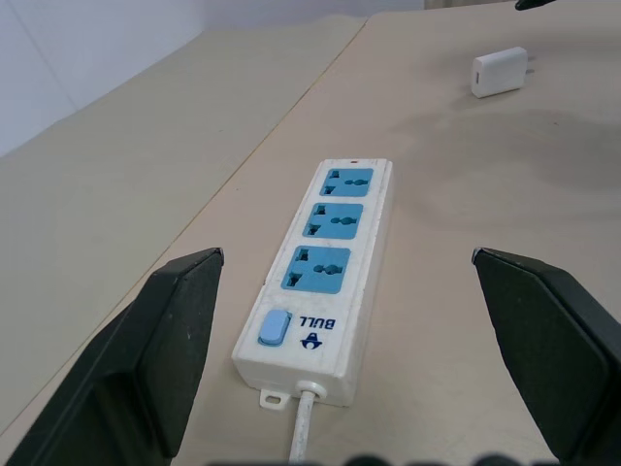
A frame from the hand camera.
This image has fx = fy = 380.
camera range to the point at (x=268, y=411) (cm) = 19.9
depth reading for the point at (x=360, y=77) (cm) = 50.2
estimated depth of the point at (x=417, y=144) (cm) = 35.5
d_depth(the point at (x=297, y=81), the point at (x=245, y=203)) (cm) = 19.7
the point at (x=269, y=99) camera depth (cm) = 50.6
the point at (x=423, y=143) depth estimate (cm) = 35.5
